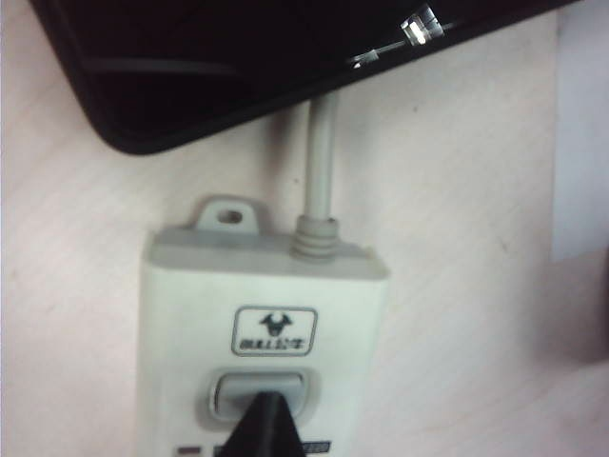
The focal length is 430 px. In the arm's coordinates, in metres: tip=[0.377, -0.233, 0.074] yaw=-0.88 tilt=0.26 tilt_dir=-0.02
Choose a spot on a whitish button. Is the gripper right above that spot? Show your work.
Whitish button: at (236, 392)
Spot straight below the gripper: (268, 381)
Error right in the picture ≈ -0.008 m
Error up in the picture ≈ -0.001 m
Picture right, in the arm's axes = (cos(yaw), sin(yaw)) = (cos(-0.88), sin(-0.88)) = (0.637, -0.771)
Picture up, in the arm's axes = (-sin(yaw), cos(yaw)) = (0.771, 0.637)
Move = error right * picture right + error up * picture up = -0.008 * (0.637, -0.771) + (-0.001) * (0.771, 0.637) = (-0.006, 0.006) m
Target = tip + move = (0.377, -0.233) + (-0.006, 0.006) = (0.371, -0.227) m
Distance to move = sqrt((-0.006)^2 + 0.006^2) = 0.008 m
Lined up (within 0.02 m)? 0.008 < 0.02, so yes
